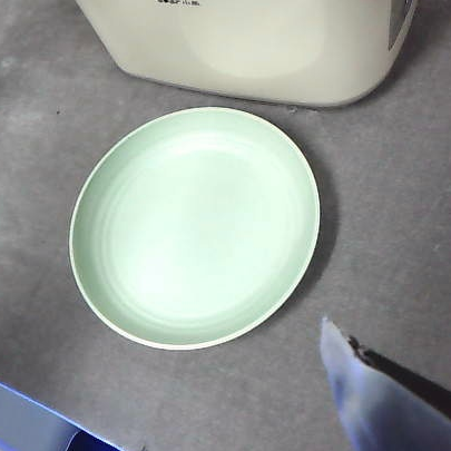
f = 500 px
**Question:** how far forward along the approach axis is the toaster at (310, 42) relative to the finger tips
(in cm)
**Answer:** ~22.9 centimeters

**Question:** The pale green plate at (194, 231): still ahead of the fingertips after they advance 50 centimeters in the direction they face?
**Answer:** No

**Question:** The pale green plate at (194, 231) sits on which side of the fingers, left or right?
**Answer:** Right

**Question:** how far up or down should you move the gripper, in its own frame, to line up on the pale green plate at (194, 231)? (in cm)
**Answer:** Down by 6.1 centimeters

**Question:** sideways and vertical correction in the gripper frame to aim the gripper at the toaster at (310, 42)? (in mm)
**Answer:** Right by 99 millimeters, then up by 77 millimeters

